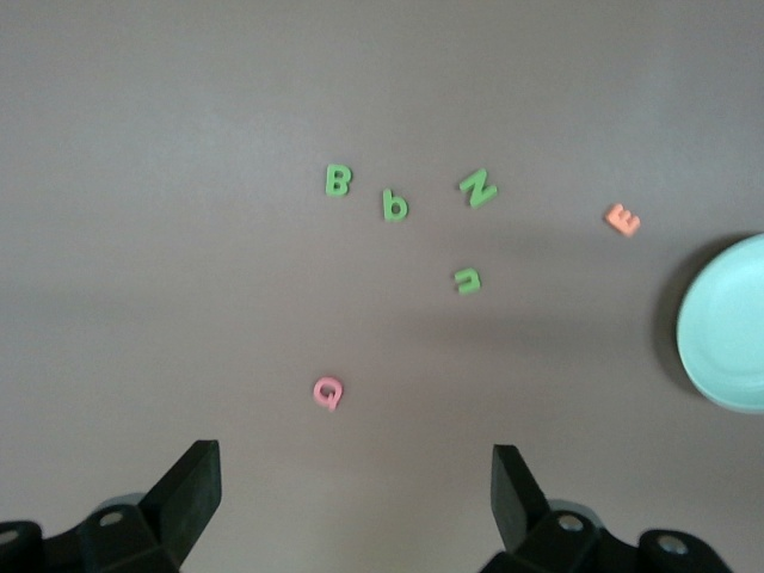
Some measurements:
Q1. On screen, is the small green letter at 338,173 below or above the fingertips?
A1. above

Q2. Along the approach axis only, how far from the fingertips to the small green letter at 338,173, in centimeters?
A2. 34.3 cm

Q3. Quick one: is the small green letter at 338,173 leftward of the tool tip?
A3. yes

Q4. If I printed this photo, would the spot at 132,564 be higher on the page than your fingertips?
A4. no

